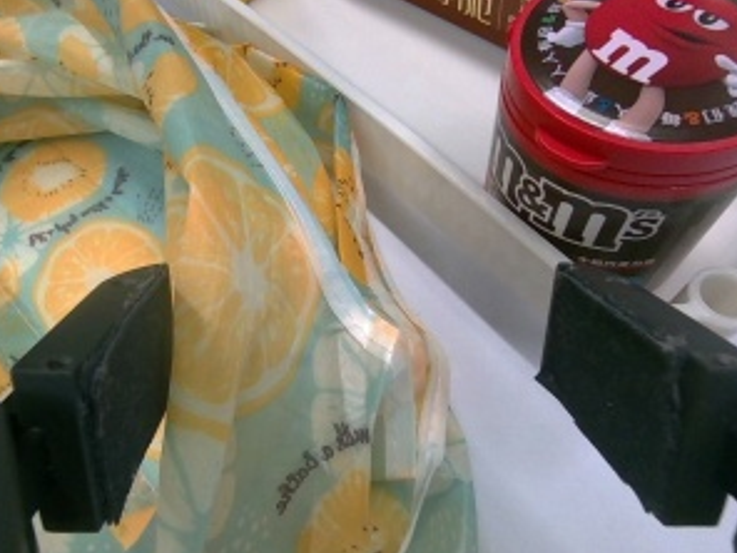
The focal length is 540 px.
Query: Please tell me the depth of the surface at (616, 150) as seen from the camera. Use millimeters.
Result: 117 mm
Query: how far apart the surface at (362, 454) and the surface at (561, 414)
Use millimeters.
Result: 77 mm
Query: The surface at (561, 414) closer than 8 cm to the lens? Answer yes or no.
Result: no
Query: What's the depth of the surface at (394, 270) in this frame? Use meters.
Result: 0.192 m
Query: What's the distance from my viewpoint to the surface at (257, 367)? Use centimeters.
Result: 10.6 cm
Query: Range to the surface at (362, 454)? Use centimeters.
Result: 11.5 cm
